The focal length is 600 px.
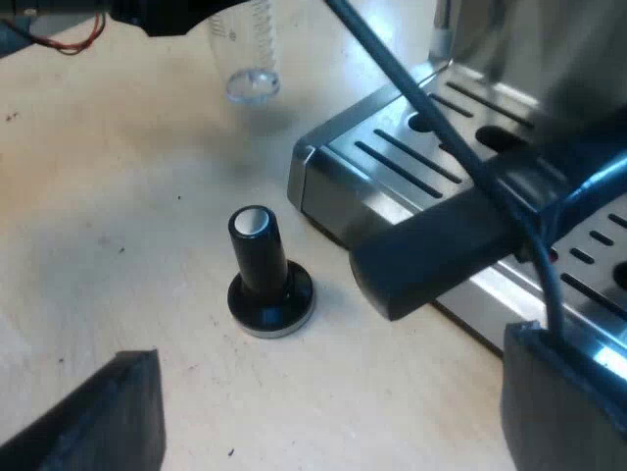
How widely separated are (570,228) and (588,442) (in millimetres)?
105

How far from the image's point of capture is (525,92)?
361mm

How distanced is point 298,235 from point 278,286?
64mm

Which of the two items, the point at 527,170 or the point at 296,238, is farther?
the point at 296,238

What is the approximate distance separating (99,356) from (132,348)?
1.9cm

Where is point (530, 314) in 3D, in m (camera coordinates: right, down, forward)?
(0.093, 0.030, 0.270)

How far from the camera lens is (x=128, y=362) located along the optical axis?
3.86 inches

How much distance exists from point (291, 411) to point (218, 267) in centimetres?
10.9

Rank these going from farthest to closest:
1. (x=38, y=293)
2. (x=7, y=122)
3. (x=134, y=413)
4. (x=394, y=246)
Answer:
(x=7, y=122)
(x=38, y=293)
(x=394, y=246)
(x=134, y=413)

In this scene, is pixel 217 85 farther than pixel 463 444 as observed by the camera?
Yes

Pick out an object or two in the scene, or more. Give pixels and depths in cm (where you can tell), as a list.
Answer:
- black knob (266,280): 31.8 cm
- wooden table (118,216): 41.0 cm
- dark handle (441,255): 16.1 cm
- slotted drip tray (411,157): 33.9 cm
- measuring glass (245,59)

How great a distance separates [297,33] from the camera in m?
0.544

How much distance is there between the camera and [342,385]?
311 millimetres

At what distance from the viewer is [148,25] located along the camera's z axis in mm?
295

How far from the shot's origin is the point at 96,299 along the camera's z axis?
1.193 feet

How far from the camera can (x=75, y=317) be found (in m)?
0.357

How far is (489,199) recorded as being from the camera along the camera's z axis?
0.173 meters

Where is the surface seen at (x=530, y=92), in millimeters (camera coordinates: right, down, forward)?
(124, -91, 359)
